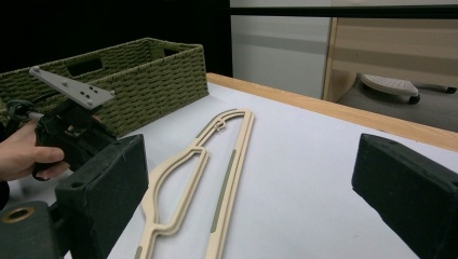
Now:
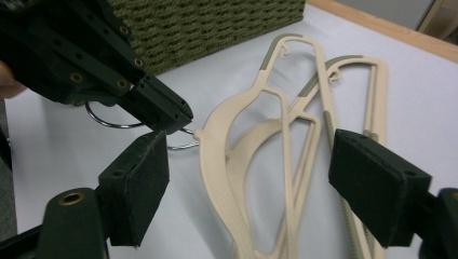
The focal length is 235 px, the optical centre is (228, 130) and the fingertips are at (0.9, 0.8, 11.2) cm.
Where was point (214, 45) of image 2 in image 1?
[145, 120]
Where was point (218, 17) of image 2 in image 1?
[145, 102]
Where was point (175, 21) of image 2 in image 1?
[114, 108]
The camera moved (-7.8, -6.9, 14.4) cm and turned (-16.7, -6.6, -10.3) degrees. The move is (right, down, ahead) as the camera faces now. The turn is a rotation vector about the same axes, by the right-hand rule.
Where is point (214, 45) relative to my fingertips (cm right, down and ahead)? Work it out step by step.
In image 1: (145, 120)
Lens distortion: small
Without the rotation = (145, 120) rotated by (16.7, 6.6, 10.3) degrees = (180, 37)
Disparity in x = 180 - 214 = -34 px
Pixels from centre = 180 - 228 = -48 px
Depth = (focal length × move right - pixels from centre × move ahead) / disparity = (235 × (-7.8) - (-48) × 14.4) / (-34) = (-1833 - (-691.2)) / (-34) = -1141.8 / (-34) = 33.6 cm
Right of the camera = (x - centre x) × depth / focal length = (214 - 228) × 33.6 / 235 = -2.0 cm
Down from the camera = (y - centre y) × depth / focal length = (45 - 130) × 33.6 / 235 = -12.2 cm
From the fingertips = (right, down, depth) - fingertips = (-2.0, -12.2, 33.6) - (0.9, 0.8, 11.2) = (-2.9, -13.0, 22.4) cm
Is that point where the fingertips would close? no
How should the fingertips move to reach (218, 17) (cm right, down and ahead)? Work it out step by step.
In image 1: (145, 102)
Lens distortion: small
Without the rotation = (145, 102) rotated by (16.7, 6.6, 10.3) degrees = (181, 17)
Disparity in x = 181 - 218 = -37 px
Pixels from centre = 181 - 228 = -47 px
Depth = (focal length × move right - pixels from centre × move ahead) / disparity = (235 × (-7.8) - (-47) × 14.4) / (-37) = (-1833 - (-676.8)) / (-37) = -1156.2 / (-37) = 31.2 cm
Right of the camera = (x - centre x) × depth / focal length = (218 - 228) × 31.2 / 235 = -1.3 cm
Down from the camera = (y - centre y) × depth / focal length = (17 - 130) × 31.2 / 235 = -15.0 cm
From the fingertips = (right, down, depth) - fingertips = (-1.3, -15.0, 31.2) - (0.9, 0.8, 11.2) = (-2.2, -15.8, 20.0) cm
Is that point where the fingertips would close? no
